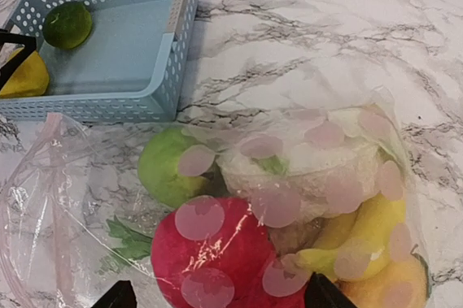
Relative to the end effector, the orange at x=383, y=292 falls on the right.
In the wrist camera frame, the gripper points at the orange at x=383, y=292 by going down.
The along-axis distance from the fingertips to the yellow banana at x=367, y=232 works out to 1.9 inches.
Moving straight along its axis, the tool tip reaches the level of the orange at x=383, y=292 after 1.1 inches.
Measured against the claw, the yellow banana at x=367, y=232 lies right.
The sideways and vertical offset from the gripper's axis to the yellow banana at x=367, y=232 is 3.5 inches to the right and 0.8 inches down.
